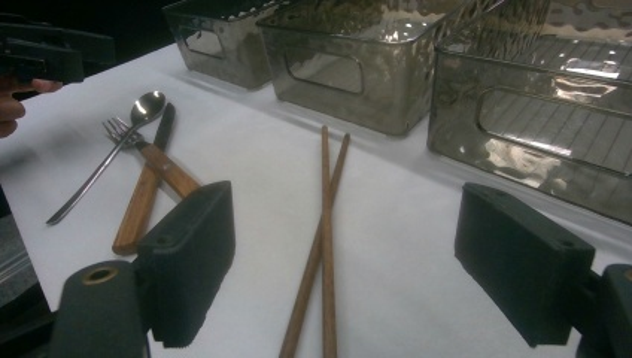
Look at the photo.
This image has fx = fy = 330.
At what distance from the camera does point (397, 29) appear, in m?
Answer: 0.439 metres.
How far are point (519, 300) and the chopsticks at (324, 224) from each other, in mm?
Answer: 135 millimetres
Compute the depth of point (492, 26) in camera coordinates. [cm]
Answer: About 25.0 centimetres from the camera.
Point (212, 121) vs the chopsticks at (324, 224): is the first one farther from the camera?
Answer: Yes
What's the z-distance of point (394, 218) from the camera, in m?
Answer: That's 0.203 metres.
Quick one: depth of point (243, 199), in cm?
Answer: Its depth is about 23.5 centimetres.
